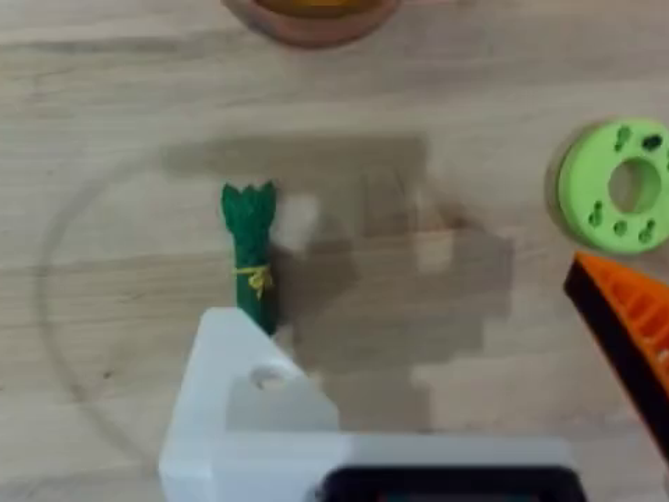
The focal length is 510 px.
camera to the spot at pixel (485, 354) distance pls Estimated at 36.1 cm.
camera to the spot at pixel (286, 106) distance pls Estimated at 33.6 cm.
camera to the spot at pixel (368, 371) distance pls Estimated at 35.3 cm.
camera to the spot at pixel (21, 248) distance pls Estimated at 32.7 cm.
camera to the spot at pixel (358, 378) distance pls Estimated at 35.3 cm.
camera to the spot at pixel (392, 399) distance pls Estimated at 35.6 cm.
